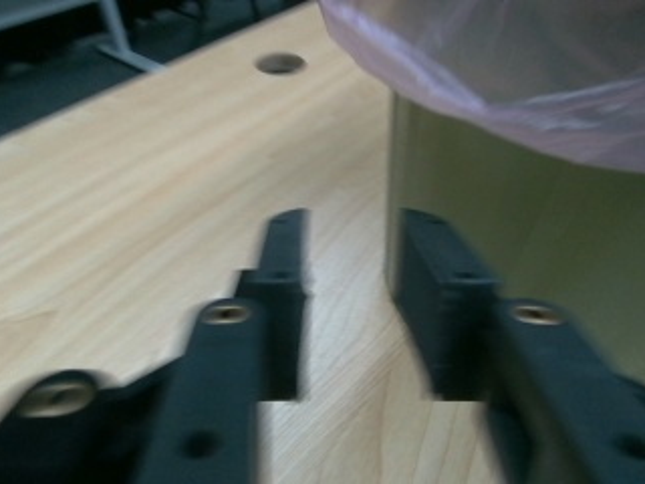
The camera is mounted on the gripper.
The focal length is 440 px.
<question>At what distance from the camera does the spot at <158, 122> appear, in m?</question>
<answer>About 0.354 metres.</answer>
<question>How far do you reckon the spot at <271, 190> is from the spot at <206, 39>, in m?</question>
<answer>About 1.930 metres.</answer>
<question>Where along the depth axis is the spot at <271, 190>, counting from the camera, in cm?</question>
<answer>About 29.5 centimetres.</answer>
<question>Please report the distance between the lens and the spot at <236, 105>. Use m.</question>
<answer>About 0.372 metres.</answer>
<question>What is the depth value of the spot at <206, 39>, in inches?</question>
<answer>About 76.5 inches.</answer>
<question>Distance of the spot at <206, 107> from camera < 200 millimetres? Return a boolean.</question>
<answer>False</answer>
